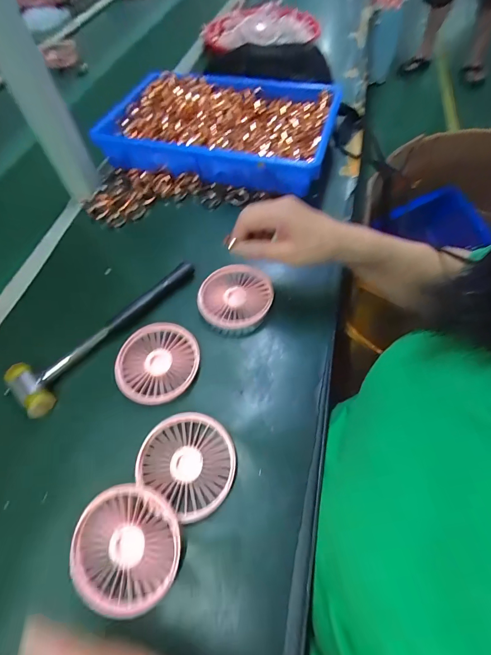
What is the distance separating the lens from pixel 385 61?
196.6 cm

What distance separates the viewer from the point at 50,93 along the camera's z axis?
0.406 metres

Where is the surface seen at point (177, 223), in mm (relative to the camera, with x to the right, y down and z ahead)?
(-106, -163, 503)

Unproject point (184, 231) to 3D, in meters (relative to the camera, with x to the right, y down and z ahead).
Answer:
(-0.097, -0.154, 0.513)

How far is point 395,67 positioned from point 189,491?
2706 millimetres

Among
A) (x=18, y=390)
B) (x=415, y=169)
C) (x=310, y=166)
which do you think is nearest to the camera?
(x=18, y=390)

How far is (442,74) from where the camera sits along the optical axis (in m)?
2.040

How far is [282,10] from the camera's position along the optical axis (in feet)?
2.588

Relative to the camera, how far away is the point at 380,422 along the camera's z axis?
258 millimetres

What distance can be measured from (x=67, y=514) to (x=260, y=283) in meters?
0.332

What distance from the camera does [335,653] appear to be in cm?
25.9

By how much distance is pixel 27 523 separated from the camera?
328mm

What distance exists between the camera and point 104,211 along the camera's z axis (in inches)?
19.14

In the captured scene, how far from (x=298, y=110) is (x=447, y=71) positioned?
2.342 m

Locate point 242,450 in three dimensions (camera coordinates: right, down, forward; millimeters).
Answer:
(-2, 121, 316)

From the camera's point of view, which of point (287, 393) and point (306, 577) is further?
point (287, 393)

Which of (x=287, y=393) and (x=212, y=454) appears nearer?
(x=212, y=454)

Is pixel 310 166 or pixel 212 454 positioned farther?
pixel 310 166

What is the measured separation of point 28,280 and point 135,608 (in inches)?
14.83

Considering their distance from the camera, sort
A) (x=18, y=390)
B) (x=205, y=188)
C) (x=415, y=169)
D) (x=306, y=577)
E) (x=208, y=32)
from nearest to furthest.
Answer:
(x=306, y=577)
(x=18, y=390)
(x=205, y=188)
(x=415, y=169)
(x=208, y=32)

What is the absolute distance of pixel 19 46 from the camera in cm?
34.5

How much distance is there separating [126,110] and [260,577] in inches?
26.14

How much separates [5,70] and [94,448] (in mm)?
447
